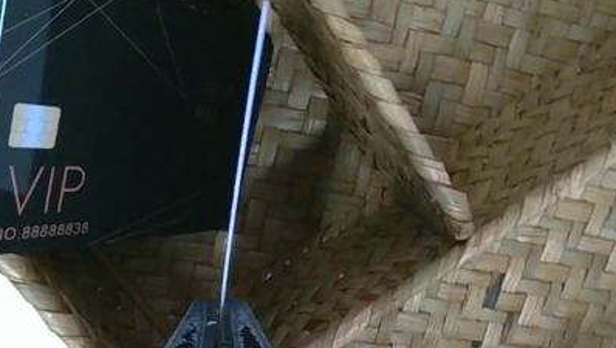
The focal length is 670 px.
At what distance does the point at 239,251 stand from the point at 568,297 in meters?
0.11

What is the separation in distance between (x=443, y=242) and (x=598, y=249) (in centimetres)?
8.7

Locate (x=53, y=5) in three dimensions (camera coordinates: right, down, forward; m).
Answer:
(-0.043, -0.029, 0.112)

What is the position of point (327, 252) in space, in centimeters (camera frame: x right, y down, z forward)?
(0.5, 2.3, 19.3)

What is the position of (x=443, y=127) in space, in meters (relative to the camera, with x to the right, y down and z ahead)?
(0.039, -0.013, 0.202)

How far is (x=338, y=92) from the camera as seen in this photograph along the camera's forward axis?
0.571ft

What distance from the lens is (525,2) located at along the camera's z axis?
19.9 centimetres

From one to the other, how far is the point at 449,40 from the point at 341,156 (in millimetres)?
45

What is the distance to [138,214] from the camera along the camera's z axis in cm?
14.3

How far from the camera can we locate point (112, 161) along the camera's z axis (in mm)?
133

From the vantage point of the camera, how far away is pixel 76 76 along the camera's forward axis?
12.0 cm

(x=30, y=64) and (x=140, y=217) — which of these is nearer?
(x=30, y=64)

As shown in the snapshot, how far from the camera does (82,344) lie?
13.4cm

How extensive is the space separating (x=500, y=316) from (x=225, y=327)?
0.12 m

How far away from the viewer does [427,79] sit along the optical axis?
0.20 m

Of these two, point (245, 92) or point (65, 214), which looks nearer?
point (65, 214)

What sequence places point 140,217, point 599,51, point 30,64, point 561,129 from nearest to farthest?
point 30,64
point 140,217
point 561,129
point 599,51

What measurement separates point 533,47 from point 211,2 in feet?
0.34

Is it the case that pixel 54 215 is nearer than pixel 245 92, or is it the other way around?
pixel 54 215

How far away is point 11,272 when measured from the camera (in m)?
0.13

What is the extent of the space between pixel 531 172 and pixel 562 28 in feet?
0.20

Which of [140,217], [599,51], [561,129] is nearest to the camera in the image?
[140,217]

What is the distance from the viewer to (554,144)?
16.7cm
